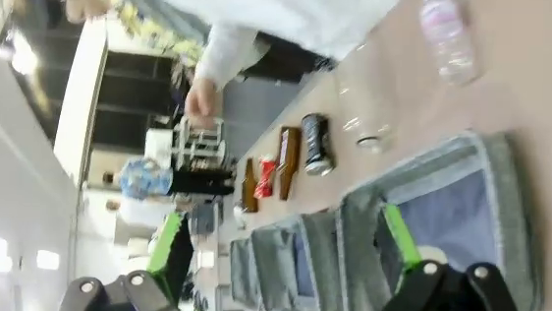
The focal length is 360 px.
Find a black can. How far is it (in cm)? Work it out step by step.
Pixel: (318, 164)
Endpoints: (316, 113), (320, 175)
Span in the image = √((320 - 316)² + (175 - 113)²) = 62 px
Real span ≈ 13.4 cm
Distance = focal length · real span / span in the image = 360 · 13.4 / 62 = 77.8 cm
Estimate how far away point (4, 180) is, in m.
2.369
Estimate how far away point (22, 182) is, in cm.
270.8
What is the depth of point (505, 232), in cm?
27.2
